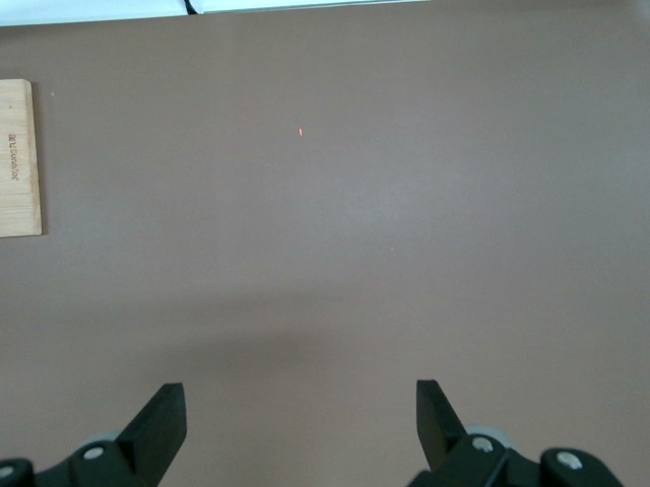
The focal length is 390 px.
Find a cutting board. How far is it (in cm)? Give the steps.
Position in the image: (18, 175)
Endpoints: (20, 79), (20, 235)
Apparent span = 235 − 79 = 156 px
Actual span ≈ 23.7 cm
Depth = focal length × actual span ÷ apparent span = 390 × 23.7 ÷ 156 = 59.2 cm
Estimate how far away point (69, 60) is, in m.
0.607
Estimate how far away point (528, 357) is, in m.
0.612
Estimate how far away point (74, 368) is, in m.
0.609
